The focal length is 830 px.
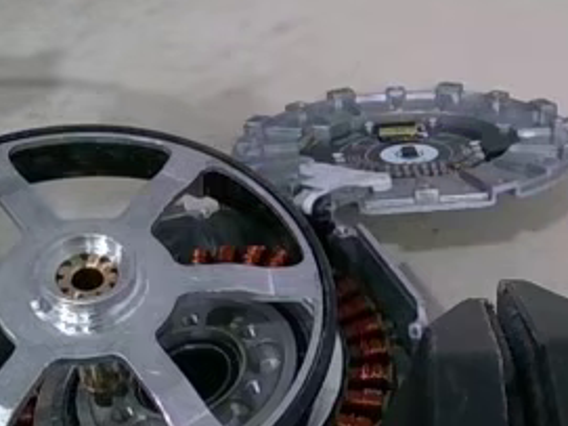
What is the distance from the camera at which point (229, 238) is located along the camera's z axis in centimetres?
13.6

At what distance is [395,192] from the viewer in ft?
0.541

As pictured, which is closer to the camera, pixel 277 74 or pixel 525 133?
pixel 525 133

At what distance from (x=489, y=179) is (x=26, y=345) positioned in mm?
94

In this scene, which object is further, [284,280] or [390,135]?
[390,135]

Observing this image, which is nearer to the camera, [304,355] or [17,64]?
[304,355]

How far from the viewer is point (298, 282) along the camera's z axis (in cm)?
11.9

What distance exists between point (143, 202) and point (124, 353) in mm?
24

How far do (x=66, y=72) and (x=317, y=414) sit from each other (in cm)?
18.8

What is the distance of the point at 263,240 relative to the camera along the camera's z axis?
135mm

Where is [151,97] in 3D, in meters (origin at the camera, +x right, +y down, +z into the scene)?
(-0.038, -0.034, 0.256)

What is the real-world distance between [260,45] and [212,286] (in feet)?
0.529

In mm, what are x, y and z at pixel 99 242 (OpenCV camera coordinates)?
(-26, 4, 123)

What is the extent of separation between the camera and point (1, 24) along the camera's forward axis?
1.011 ft

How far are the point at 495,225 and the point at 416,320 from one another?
2.59 inches

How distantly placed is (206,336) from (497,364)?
0.200 feet

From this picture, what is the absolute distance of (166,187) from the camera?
0.128m

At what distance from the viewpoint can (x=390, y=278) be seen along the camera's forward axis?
0.400 feet

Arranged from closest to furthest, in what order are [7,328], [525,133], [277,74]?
1. [7,328]
2. [525,133]
3. [277,74]

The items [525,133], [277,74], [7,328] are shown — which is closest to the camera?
[7,328]

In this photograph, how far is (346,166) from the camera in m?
0.174

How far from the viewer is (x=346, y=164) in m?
0.177

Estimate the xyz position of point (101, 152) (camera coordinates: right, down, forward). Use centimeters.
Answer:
(-2.8, -0.9, 13.9)
